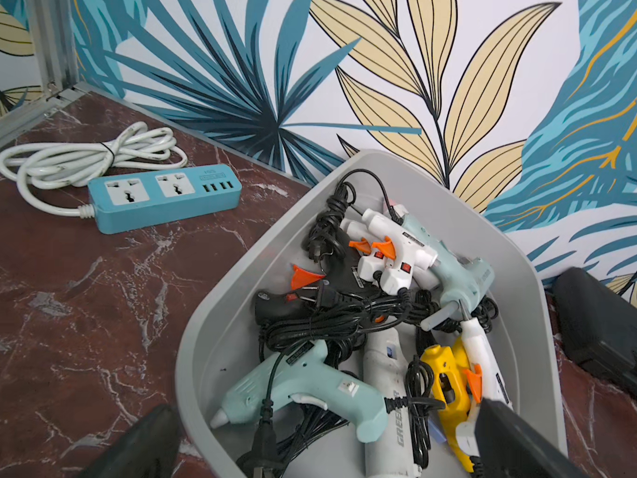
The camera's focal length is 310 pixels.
For the mint glue gun at <307, 381>, what's the left/right correction for the gripper? Report lengths in millimetres. Left by 16 mm
What's the remaining forward stroke to the mint glue gun at <307, 381>? Report lengths in millimetres. 119 mm
